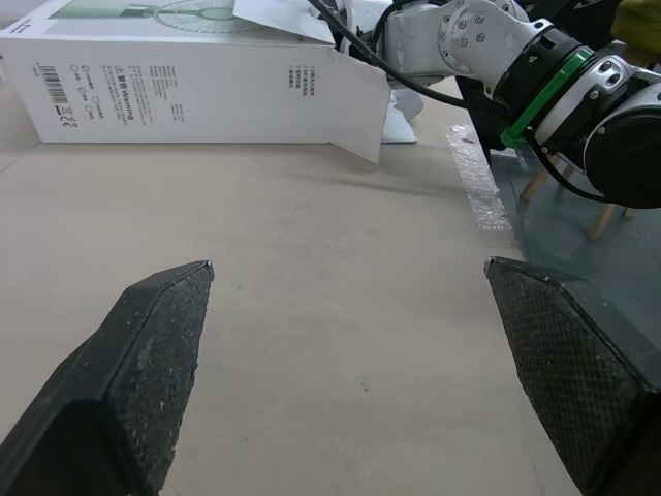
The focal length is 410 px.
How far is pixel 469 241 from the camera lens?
28.4 centimetres

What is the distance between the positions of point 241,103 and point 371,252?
169 mm

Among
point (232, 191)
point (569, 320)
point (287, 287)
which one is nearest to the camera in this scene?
point (569, 320)

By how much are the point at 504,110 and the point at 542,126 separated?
0.113ft

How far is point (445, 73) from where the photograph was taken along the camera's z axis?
0.310 metres

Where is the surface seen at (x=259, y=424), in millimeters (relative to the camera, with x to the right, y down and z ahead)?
(-31, 78, 177)

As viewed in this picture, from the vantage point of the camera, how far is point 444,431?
0.591 ft

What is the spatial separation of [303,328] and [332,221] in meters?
0.096

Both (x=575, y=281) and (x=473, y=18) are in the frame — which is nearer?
(x=575, y=281)

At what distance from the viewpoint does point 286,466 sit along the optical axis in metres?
0.165

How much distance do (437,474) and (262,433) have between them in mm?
75

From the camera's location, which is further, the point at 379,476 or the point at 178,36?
the point at 178,36

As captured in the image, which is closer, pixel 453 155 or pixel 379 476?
pixel 379 476

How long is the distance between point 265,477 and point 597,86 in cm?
28.0

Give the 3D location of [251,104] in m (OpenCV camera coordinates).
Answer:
(-0.065, -0.117, 0.334)

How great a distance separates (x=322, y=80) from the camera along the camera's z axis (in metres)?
0.330

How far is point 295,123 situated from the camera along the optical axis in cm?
35.0

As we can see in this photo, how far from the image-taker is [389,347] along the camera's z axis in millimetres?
213

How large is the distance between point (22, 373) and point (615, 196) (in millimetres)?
334

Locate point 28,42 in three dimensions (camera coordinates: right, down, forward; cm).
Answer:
(-21.5, -14.6, 28.8)

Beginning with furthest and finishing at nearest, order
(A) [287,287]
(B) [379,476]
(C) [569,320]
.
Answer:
(A) [287,287]
(B) [379,476]
(C) [569,320]

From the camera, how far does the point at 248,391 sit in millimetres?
189

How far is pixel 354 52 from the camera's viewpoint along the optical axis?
1.059ft
